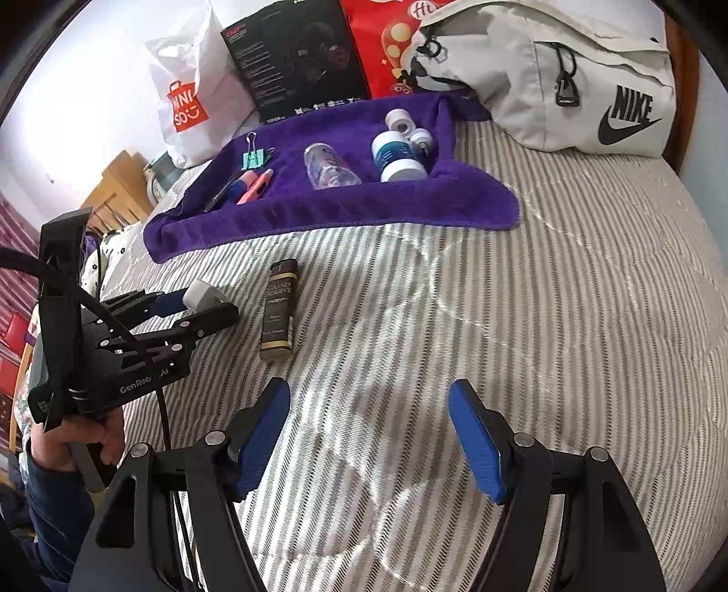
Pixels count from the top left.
What's the additional depth of the point at column 192, row 288 compared with the point at column 477, row 389 in meters?
0.061 m
How far away does the point at column 552, row 421 sit from the point where this was shot in meters?
0.115 m
What is the true 3D distance from the point at column 505, row 255 to the point at column 566, row 262 in meters?
0.046 m
